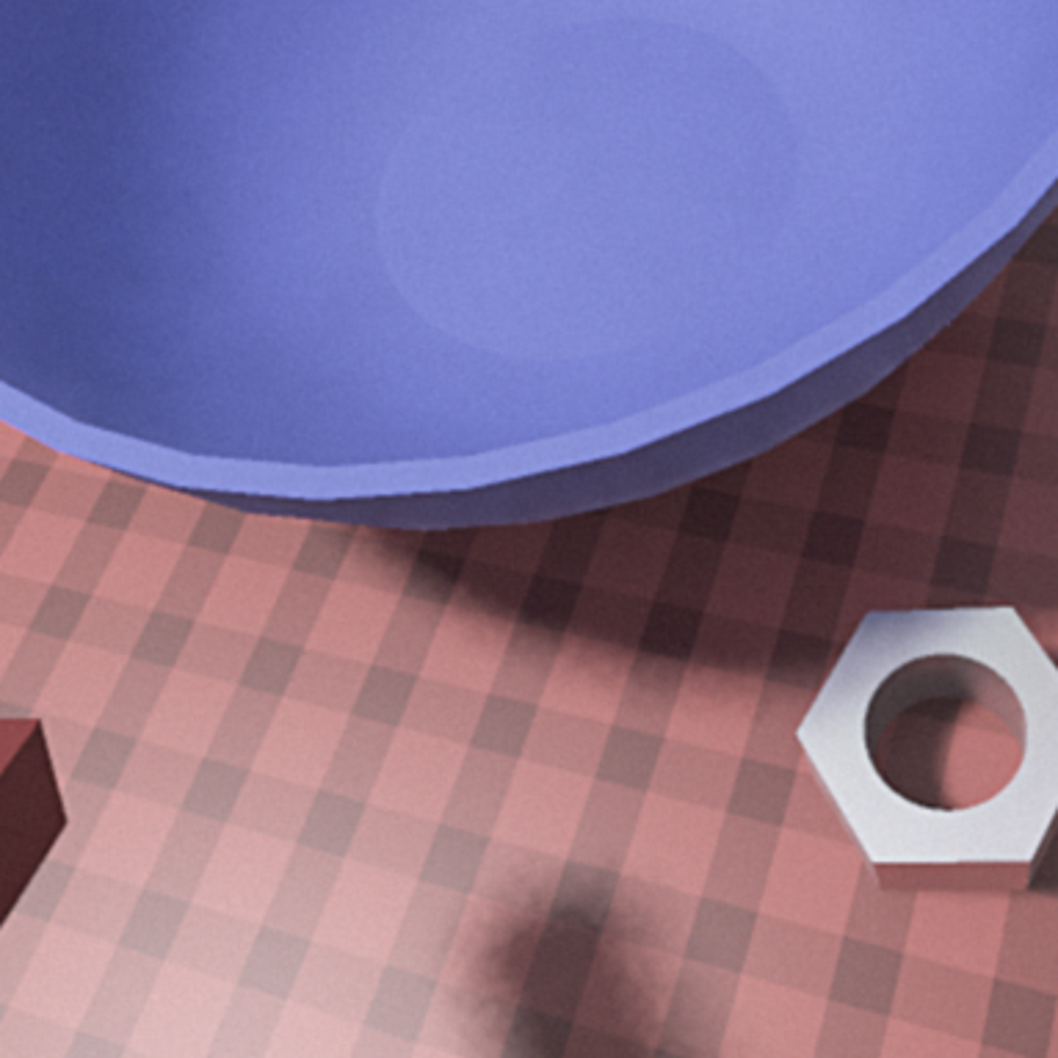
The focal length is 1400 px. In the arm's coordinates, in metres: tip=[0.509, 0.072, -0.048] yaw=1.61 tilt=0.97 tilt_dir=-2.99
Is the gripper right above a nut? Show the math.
Nut: at (959, 669)
Going straight down, the gripper lands at: (804, 895)
Error right in the picture: about 0.018 m
Error up in the picture: about 0.020 m
Picture right, in the arm's axes = (cos(yaw), sin(yaw)) = (cos(1.61), sin(1.61)) = (-0.039, 0.999)
Picture up, in the arm's axes = (-sin(yaw), cos(yaw)) = (-0.999, -0.039)
Move = error right * picture right + error up * picture up = 0.018 * (-0.039, 0.999) + 0.020 * (-0.999, -0.039) = (-0.021, 0.017) m
New position = tip + move = (0.509, 0.072) + (-0.021, 0.017) = (0.488, 0.089) m
Length of the move = sqrt((-0.021)^2 + 0.017^2) = 0.027 m
Lined up (within 0.02 m)? 0.027 >= 0.02, so no
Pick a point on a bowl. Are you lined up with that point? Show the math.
Bowl: at (476, 120)
Going straight down, the gripper lands at: (804, 895)
Error right in the picture: about -0.045 m
Error up in the picture: about 0.109 m
Picture right, in the arm's axes = (cos(yaw), sin(yaw)) = (cos(1.61), sin(1.61)) = (-0.039, 0.999)
Picture up, in the arm's axes = (-sin(yaw), cos(yaw)) = (-0.999, -0.039)
Move = error right * picture right + error up * picture up = -0.045 * (-0.039, 0.999) + 0.109 * (-0.999, -0.039) = (-0.107, -0.049) m
New position = tip + move = (0.509, 0.072) + (-0.107, -0.049) = (0.402, 0.023) m
Length of the move = sqrt((-0.107)^2 + (-0.049)^2) = 0.118 m
Lined up (within 0.02 m)? 0.118 >= 0.02, so no
